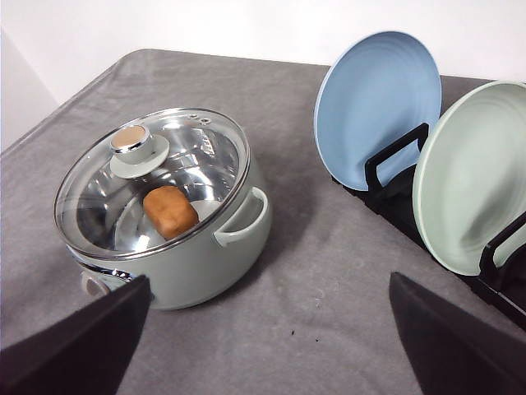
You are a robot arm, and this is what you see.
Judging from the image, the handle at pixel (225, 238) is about 7.2 cm long.
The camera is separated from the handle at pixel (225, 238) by 38.3 cm.
